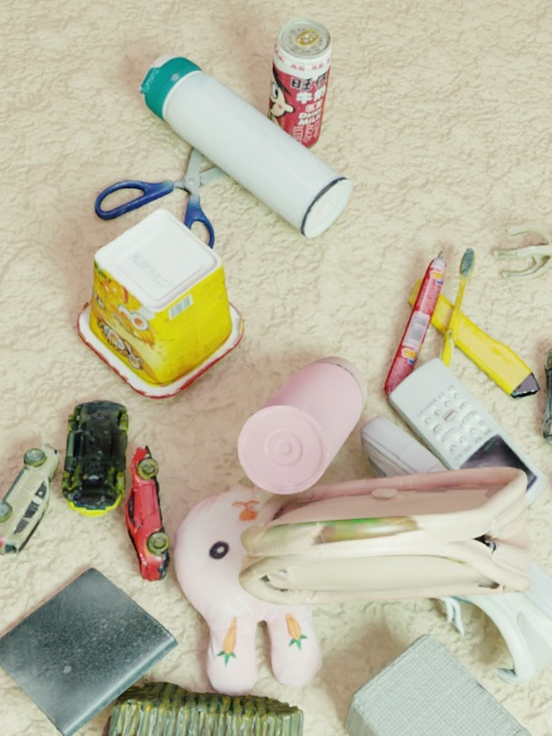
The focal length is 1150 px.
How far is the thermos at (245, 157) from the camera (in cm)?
108.2
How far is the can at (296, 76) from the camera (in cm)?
109.1
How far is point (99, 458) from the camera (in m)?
0.91
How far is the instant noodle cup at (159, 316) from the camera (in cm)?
95.3
